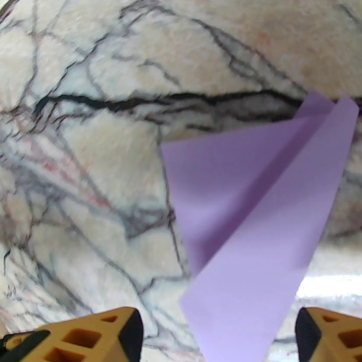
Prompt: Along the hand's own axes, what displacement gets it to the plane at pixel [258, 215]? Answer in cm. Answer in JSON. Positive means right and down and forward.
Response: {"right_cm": 1.2, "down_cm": -1.1, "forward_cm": 3.5}

